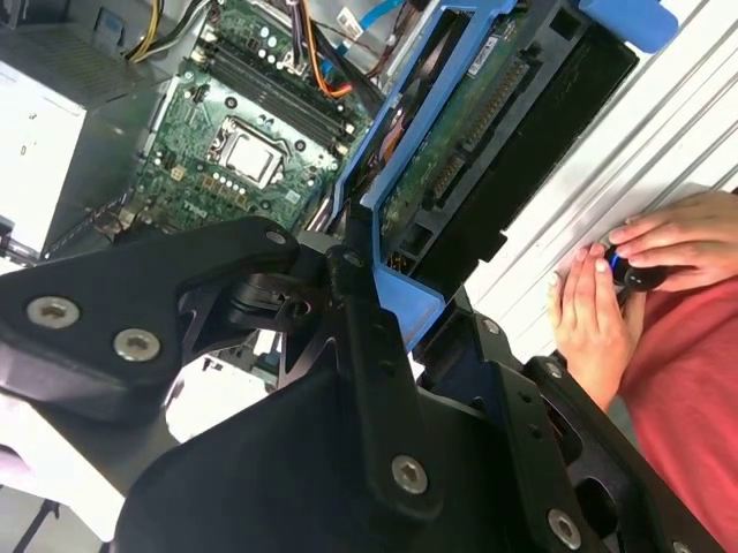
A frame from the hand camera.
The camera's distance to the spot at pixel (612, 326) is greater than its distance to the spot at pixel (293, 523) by 17.6 inches.
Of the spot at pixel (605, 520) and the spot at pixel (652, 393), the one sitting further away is the spot at pixel (652, 393).
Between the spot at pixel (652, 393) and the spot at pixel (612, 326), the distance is 9.9 inches.
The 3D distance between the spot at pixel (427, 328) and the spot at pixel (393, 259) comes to 0.8 inches.
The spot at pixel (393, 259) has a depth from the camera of 5.1 inches.
